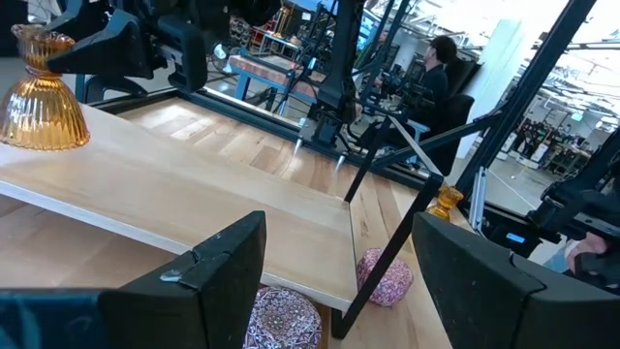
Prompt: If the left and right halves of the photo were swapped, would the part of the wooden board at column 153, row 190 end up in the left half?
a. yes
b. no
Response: b

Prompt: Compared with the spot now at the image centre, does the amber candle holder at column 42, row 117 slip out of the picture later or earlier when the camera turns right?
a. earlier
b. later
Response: a

